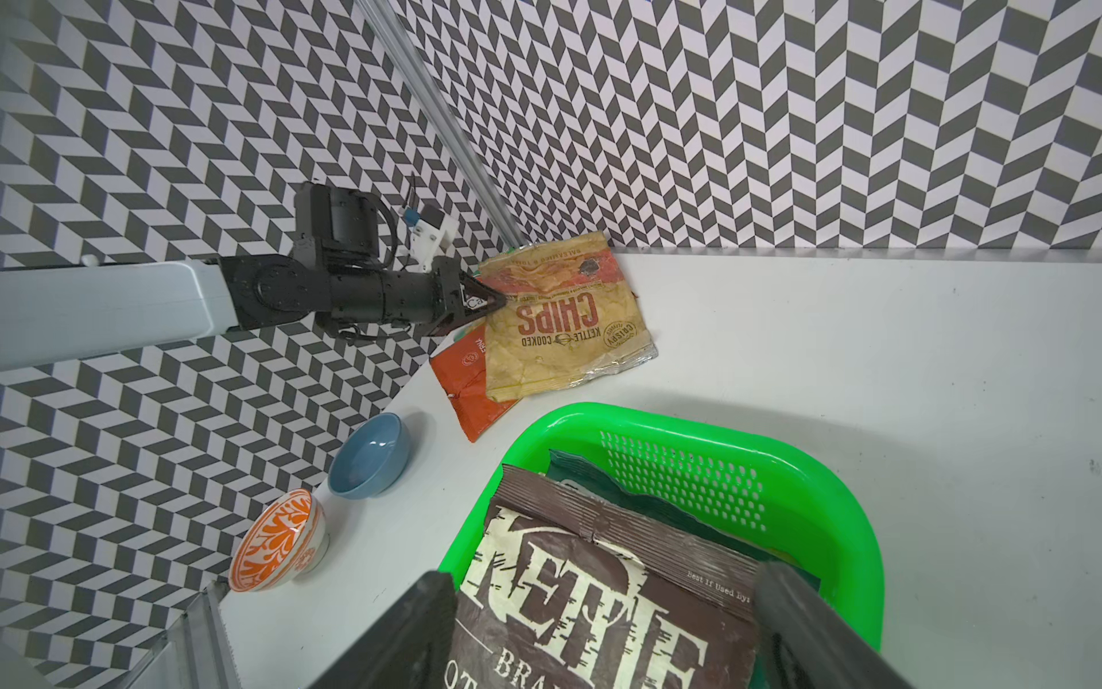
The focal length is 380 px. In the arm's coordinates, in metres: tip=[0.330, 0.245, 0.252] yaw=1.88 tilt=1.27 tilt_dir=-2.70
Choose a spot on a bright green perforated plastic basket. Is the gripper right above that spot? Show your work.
Bright green perforated plastic basket: at (835, 495)
Going straight down, the gripper lands at: (694, 673)
Gap right in the picture ≈ 0.091 m
Gap up in the picture ≈ 0.073 m
Picture right, in the arm's axes = (cos(yaw), sin(yaw)) = (cos(1.88), sin(1.88)) = (-0.304, 0.953)
Picture up, in the arm's axes = (-sin(yaw), cos(yaw)) = (-0.953, -0.304)
Move = gap right × picture right + gap up × picture up = 0.091 × (-0.304, 0.953) + 0.073 × (-0.953, -0.304) = (-0.097, 0.065) m
Target = tip + move = (0.330, 0.245) + (-0.097, 0.065) = (0.233, 0.310) m
Distance to move = √((-0.097)² + 0.065²) = 0.117 m
Lined up (within 0.02 m)? 0.117 ≥ 0.02, so no
